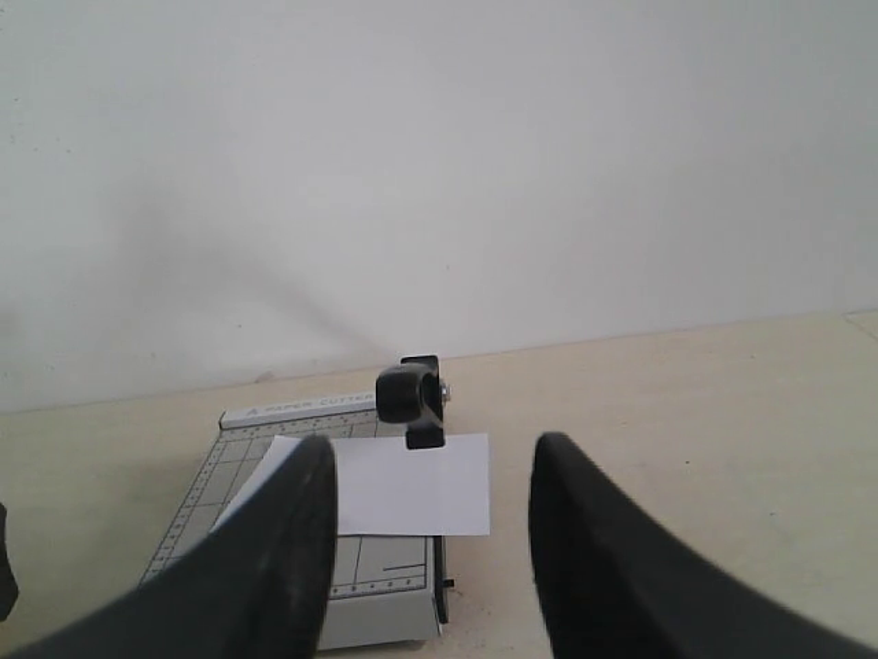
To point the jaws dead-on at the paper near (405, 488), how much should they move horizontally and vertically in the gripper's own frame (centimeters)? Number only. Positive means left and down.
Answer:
(1.7, 20.7)
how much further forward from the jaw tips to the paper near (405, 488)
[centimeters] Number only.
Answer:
28.3
